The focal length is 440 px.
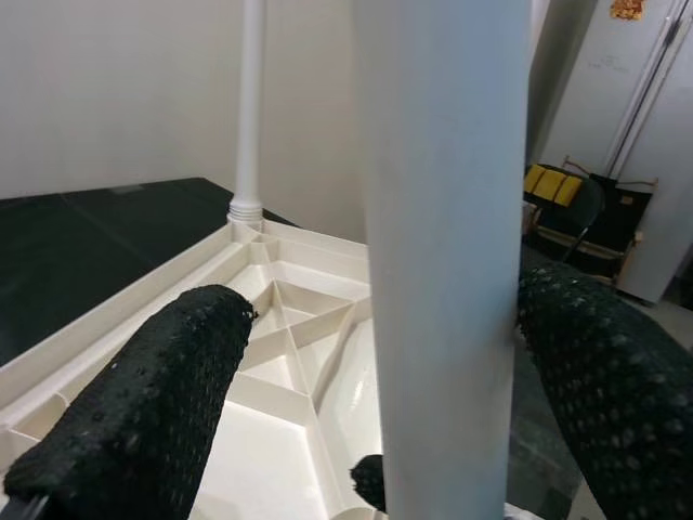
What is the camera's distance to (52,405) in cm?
31.5

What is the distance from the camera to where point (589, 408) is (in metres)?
0.071

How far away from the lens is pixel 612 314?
0.238 feet

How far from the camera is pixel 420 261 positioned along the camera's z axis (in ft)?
0.276

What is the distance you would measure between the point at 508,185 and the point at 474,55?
24 mm

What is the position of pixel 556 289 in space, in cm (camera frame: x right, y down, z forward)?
(4.1, 0.6, 8.6)

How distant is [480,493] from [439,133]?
80 millimetres

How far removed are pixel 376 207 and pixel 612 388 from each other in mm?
50

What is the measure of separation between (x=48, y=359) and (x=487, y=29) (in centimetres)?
39.3

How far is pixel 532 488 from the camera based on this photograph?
14.25 inches

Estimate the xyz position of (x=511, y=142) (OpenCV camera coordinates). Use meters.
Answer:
(0.030, -0.021, 0.081)

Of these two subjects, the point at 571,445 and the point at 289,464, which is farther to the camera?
the point at 289,464

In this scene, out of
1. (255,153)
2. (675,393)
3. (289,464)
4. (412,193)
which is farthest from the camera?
(255,153)

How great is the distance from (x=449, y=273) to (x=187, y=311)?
0.160 feet

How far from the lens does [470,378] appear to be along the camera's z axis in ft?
0.298

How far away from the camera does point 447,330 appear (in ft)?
0.286

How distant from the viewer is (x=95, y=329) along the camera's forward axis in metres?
0.389

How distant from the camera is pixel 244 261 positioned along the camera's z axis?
59.5 cm

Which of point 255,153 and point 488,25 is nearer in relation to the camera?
point 488,25

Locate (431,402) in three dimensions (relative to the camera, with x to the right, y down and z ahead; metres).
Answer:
(0.017, 0.031, 0.092)

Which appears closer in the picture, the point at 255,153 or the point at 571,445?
the point at 571,445

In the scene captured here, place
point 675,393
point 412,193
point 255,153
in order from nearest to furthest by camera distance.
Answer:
point 675,393 → point 412,193 → point 255,153

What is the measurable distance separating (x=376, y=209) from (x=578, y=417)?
2.02 inches
